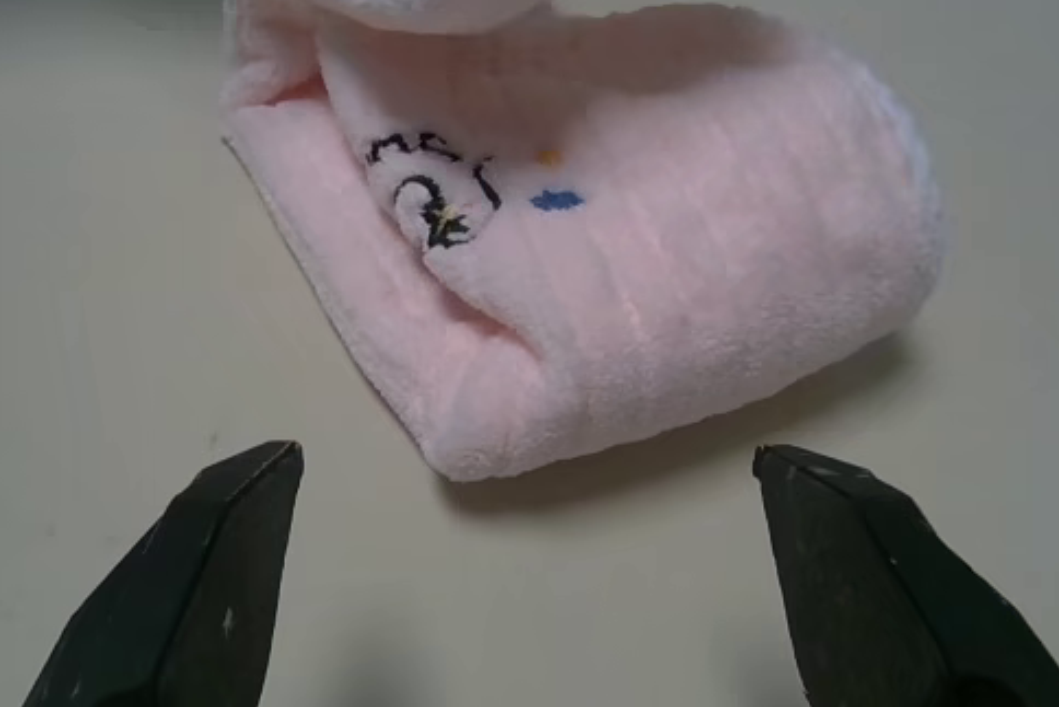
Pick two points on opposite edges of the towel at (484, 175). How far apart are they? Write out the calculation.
True span: about 13.6 cm
Endpoints: (303, 269), (781, 23)
Span in the image = sqrt((781 - 303)^2 + (269 - 23)^2) = 538 px
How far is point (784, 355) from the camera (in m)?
0.196
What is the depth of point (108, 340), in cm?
19.0
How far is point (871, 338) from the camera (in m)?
0.209
